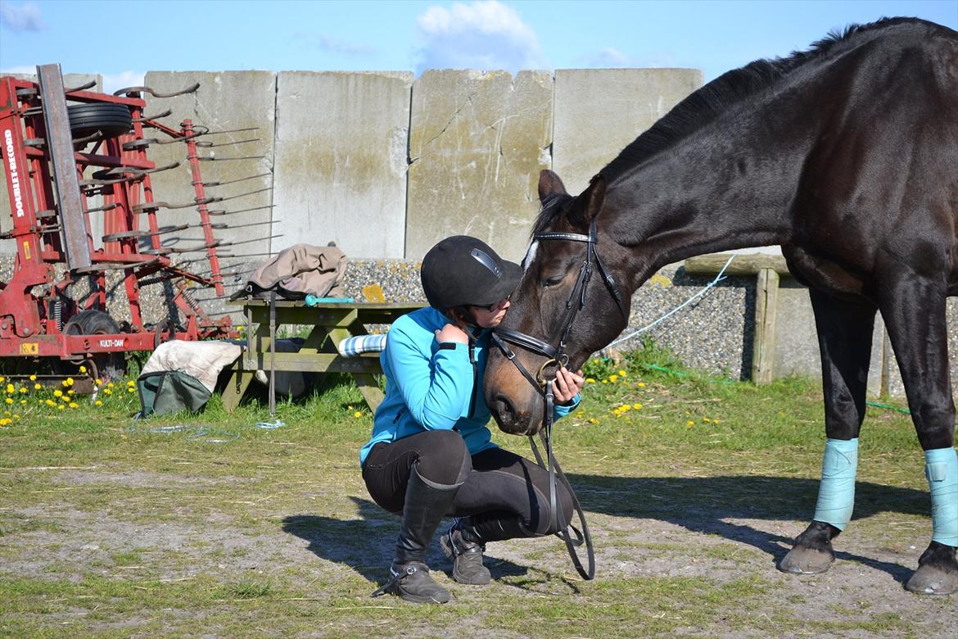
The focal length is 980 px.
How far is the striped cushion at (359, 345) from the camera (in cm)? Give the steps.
Endpoints: (337, 348), (386, 341)
True span ≈ 33.9 cm
Span in the image = √((386 − 337)² + (348 − 341)²) = 49 px
Depth = focal length × true span / span in the image = 980 × 33.9 / 49 = 678.0 cm
